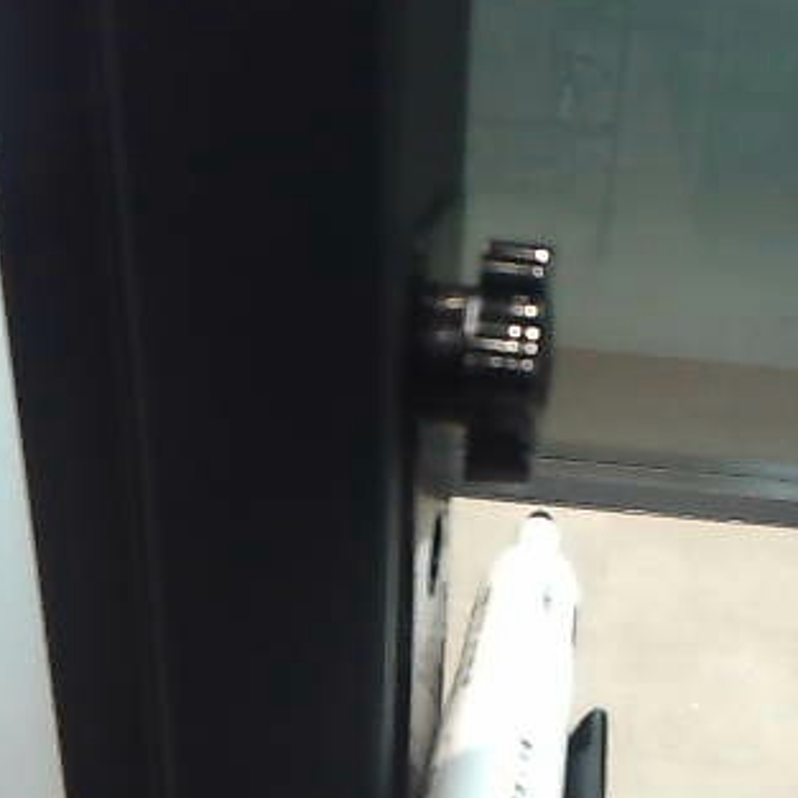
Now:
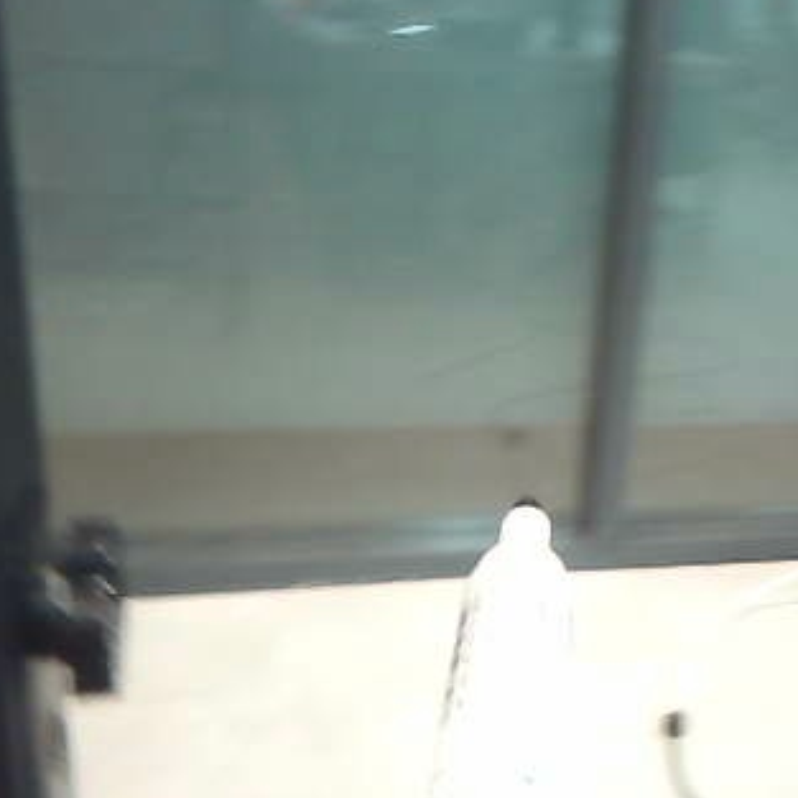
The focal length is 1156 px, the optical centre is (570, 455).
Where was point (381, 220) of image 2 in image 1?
[757, 160]
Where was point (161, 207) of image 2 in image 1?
[545, 139]
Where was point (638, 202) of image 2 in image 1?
out of view
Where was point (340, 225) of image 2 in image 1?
[715, 164]
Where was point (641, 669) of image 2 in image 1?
out of view
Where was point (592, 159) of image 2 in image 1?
out of view
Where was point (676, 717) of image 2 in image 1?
out of view
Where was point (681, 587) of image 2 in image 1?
out of view
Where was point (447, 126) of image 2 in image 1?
out of view
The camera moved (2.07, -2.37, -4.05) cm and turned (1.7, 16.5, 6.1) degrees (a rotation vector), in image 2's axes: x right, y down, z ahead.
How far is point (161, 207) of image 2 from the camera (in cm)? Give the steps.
Match in image 1: (545, 139)
Lens distortion: small
Corrected for the turn = (545, 139) rotated by (-1.7, -16.5, -6.1) degrees = (168, 183)
Parallax in y = 183 - 207 = -24 px
Pixels from centre = 183 - 455 = -272 px
Depth = (focal length * move down - pixels from centre * move ahead) / parallax = (1156 * (-2.37) - (-272) * (-4.05)) / (-24) = (-2739.72 - 1101.6) / (-24) = -3841.32 / (-24) = 160.1 cm
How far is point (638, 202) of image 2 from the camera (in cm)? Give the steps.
Match in image 1: out of view, so can't triangulate
Depth: about 171.9 cm
